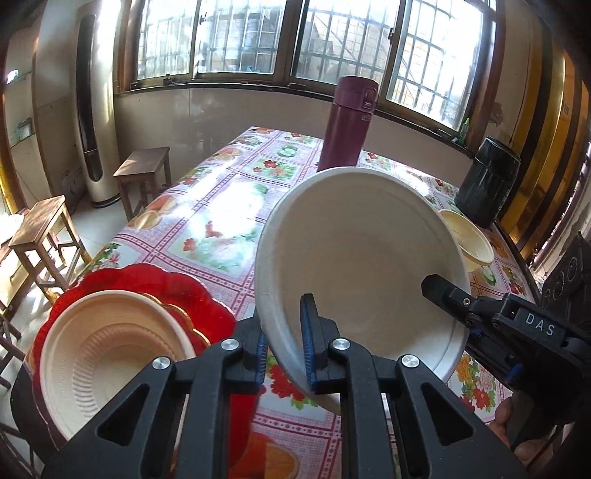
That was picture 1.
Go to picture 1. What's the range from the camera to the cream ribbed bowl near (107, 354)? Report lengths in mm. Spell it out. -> one hundred thirty-nine millimetres
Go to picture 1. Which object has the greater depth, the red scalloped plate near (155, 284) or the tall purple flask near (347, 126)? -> the tall purple flask
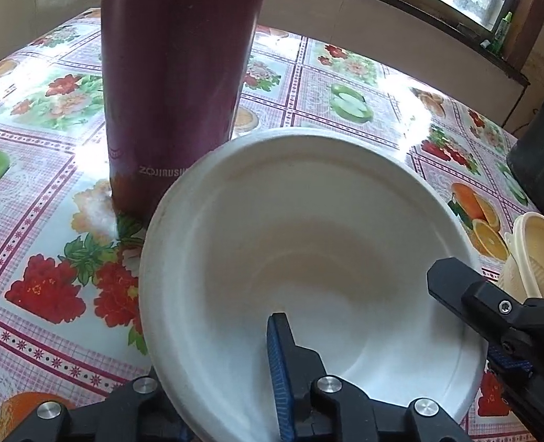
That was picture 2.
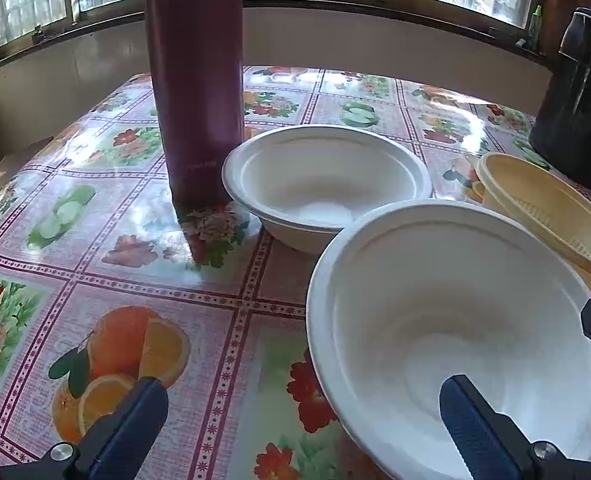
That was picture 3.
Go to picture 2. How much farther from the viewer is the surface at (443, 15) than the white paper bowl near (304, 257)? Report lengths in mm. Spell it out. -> seven hundred forty-four millimetres
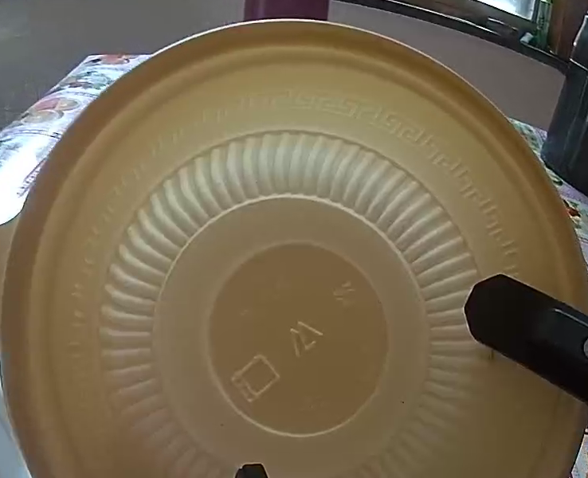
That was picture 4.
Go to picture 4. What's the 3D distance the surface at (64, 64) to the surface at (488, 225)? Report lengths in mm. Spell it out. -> one thousand four hundred seventeen millimetres
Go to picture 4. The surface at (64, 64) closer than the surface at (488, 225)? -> no
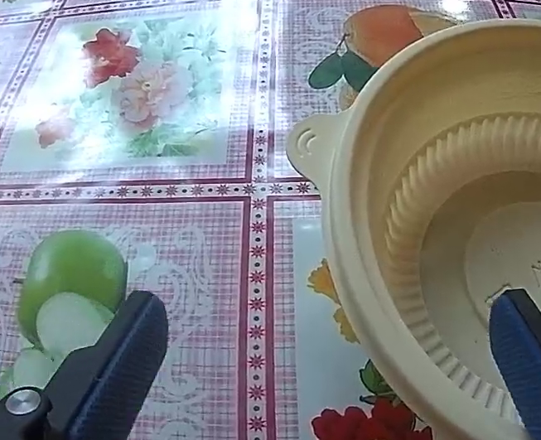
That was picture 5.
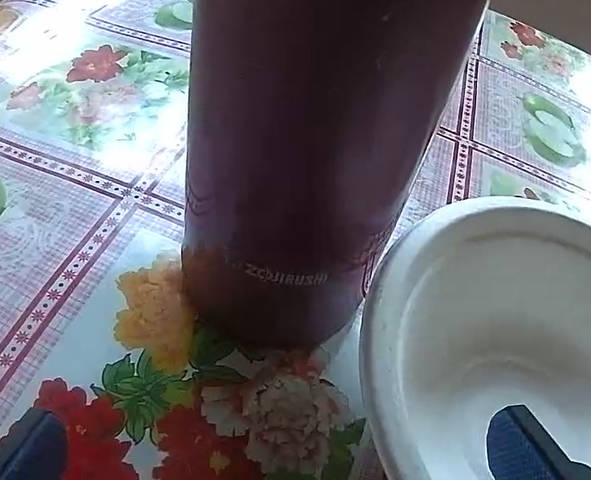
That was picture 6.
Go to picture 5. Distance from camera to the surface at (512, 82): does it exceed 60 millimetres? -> yes
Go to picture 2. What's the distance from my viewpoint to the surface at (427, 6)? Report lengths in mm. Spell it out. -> eight hundred seventy-five millimetres
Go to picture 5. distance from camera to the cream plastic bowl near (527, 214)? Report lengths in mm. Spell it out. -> one hundred sixty millimetres
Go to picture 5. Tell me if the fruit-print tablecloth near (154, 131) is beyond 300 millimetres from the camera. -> no
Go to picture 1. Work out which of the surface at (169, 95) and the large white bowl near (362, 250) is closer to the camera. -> the large white bowl near (362, 250)
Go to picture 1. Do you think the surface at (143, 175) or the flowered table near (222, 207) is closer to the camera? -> the flowered table near (222, 207)
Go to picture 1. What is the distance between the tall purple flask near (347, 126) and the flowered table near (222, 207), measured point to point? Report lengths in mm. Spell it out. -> two hundred twenty-one millimetres
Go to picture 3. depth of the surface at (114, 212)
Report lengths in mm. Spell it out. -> two hundred forty-four millimetres
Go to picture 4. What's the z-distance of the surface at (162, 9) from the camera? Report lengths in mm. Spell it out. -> one thousand two hundred eleven millimetres
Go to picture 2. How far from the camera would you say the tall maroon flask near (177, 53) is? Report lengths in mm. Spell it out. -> ninety-six millimetres
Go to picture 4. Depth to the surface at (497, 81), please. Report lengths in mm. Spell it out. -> one thousand three hundred thirty-one millimetres
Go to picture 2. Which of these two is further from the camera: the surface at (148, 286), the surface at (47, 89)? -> the surface at (47, 89)
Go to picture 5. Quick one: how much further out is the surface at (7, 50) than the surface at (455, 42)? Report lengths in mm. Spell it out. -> ninety-four millimetres
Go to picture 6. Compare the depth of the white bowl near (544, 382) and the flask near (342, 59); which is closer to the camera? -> the flask
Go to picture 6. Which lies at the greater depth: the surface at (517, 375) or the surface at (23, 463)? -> the surface at (517, 375)
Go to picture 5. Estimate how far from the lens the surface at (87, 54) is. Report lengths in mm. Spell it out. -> two hundred twenty-seven millimetres
